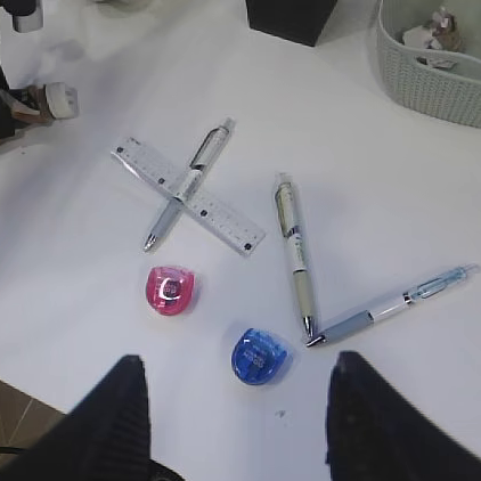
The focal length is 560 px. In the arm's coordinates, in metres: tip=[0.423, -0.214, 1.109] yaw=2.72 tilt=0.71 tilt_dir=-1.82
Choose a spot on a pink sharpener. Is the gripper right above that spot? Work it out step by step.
Pink sharpener: at (171, 284)
Spot straight below the gripper: (291, 396)
Error right in the image ≈ -0.095 m
Error up in the image ≈ 0.091 m
Image right, in the arm's axes = (cos(yaw), sin(yaw)) = (cos(2.72), sin(2.72)) = (-0.912, 0.409)
Image up, in the arm's axes = (-sin(yaw), cos(yaw)) = (-0.409, -0.912)
Move = error right * image right + error up * image up = -0.095 * (-0.912, 0.409) + 0.091 * (-0.409, -0.912) = (0.049, -0.122) m
Goal = tip + move = (0.423, -0.214) + (0.049, -0.122) = (0.472, -0.336) m
Length of the move = sqrt(0.049^2 + (-0.122)^2) = 0.131 m
Lined up (within 0.02 m)? 0.131 >= 0.02, so no
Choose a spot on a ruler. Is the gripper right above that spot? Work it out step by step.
Ruler: at (138, 156)
Spot straight below the gripper: (291, 396)
Error right in the image ≈ -0.132 m
Error up in the image ≈ 0.215 m
Image right, in the arm's axes = (cos(yaw), sin(yaw)) = (cos(2.72), sin(2.72)) = (-0.912, 0.409)
Image up, in the arm's axes = (-sin(yaw), cos(yaw)) = (-0.409, -0.912)
Move = error right * image right + error up * image up = -0.132 * (-0.912, 0.409) + 0.215 * (-0.409, -0.912) = (0.032, -0.250) m
Goal = tip + move = (0.423, -0.214) + (0.032, -0.250) = (0.455, -0.464) m
Length of the move = sqrt(0.032^2 + (-0.250)^2) = 0.252 m
Lined up (within 0.02 m)? 0.252 >= 0.02, so no
